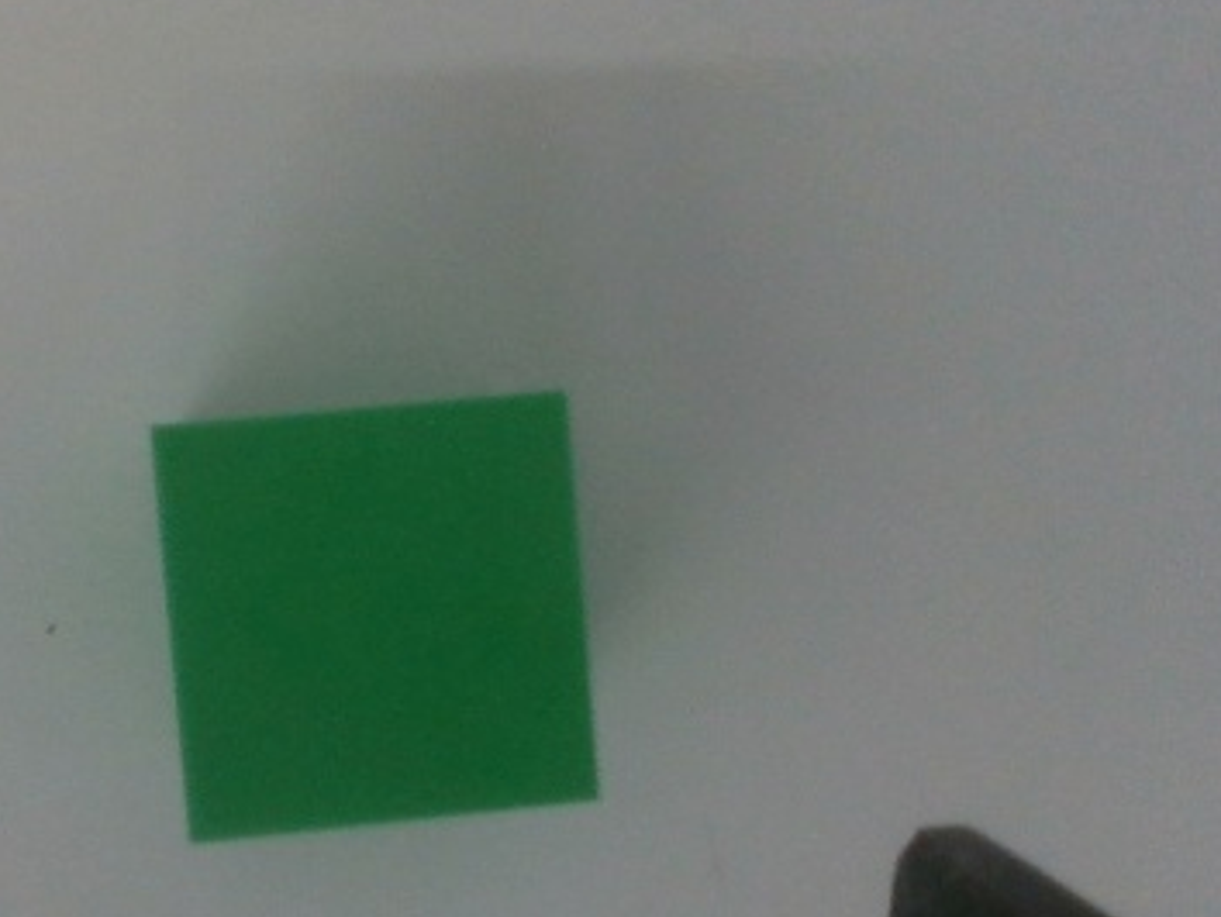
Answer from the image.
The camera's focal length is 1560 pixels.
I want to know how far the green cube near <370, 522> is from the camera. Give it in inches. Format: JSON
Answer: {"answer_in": 7.0}
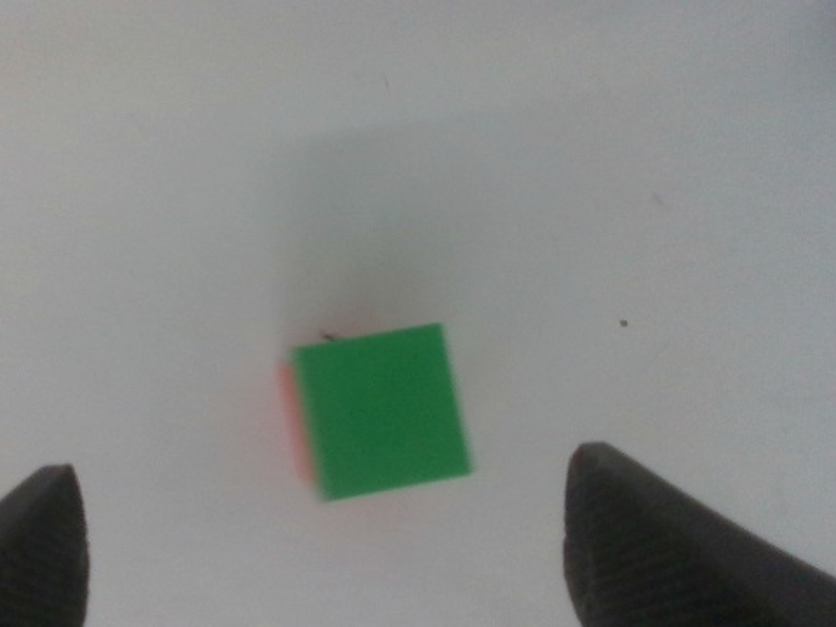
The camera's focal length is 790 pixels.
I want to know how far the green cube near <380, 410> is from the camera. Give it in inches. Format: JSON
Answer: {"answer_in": 9.2}
